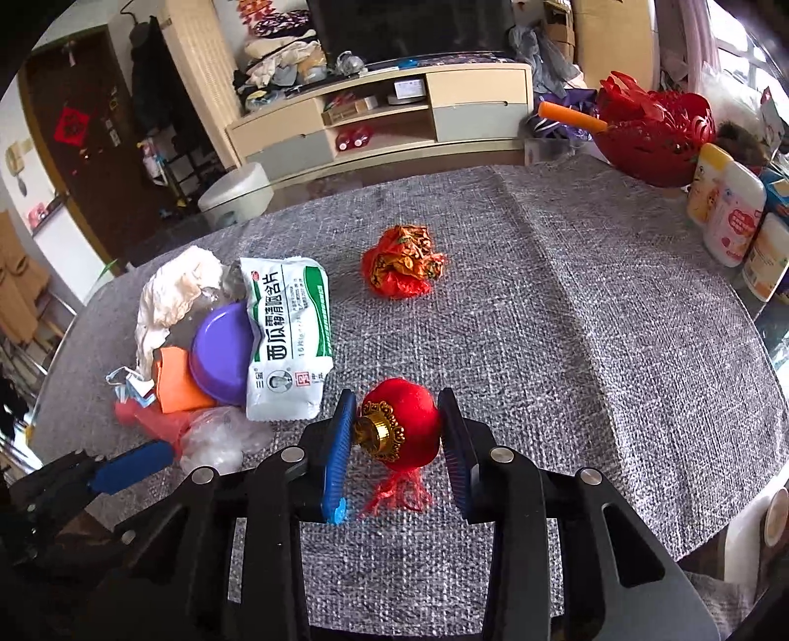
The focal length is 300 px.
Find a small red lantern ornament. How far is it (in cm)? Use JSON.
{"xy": [398, 426], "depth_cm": 10.2}
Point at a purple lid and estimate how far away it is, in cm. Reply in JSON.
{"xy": [220, 352], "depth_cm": 17.1}
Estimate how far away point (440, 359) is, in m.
0.178
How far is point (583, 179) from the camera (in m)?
0.273
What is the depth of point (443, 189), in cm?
30.6
